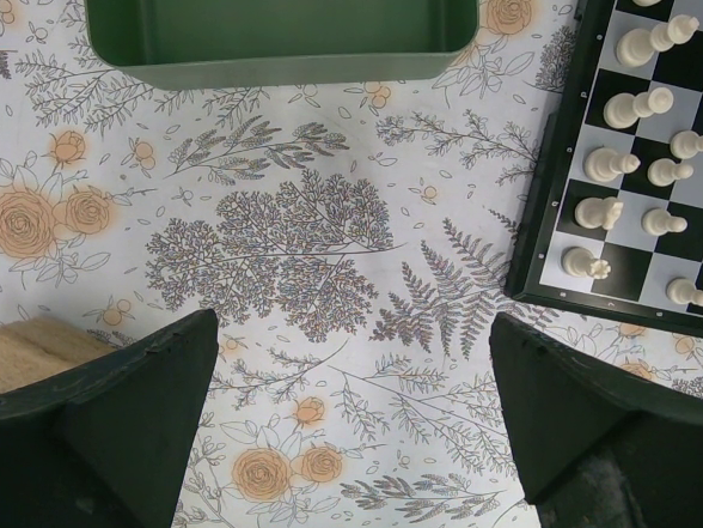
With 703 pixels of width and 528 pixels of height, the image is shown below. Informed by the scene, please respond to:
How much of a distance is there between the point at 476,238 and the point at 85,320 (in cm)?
25.3

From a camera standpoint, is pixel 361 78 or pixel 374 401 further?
pixel 374 401

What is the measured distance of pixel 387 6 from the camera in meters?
0.27

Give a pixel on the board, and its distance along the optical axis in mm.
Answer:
(546, 222), 274 mm

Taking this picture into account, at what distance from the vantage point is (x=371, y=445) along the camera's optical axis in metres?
0.31

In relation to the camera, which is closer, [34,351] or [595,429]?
[595,429]

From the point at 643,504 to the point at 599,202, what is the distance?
228 mm

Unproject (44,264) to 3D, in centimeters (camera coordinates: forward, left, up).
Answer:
(29.1, 19.2, 0.0)

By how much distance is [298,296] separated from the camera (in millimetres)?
296

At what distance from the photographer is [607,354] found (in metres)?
0.30

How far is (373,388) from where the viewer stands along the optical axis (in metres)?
0.31

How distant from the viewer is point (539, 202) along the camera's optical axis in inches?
10.78

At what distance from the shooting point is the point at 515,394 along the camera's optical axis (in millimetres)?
123

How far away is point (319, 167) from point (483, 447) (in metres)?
0.21

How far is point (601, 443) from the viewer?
0.265 ft

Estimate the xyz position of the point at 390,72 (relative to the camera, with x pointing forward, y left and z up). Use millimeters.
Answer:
(254, -21, 105)

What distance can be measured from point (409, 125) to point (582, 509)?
233 mm

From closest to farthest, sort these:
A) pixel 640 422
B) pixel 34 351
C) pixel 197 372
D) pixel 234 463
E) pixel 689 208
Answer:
pixel 640 422
pixel 197 372
pixel 34 351
pixel 689 208
pixel 234 463
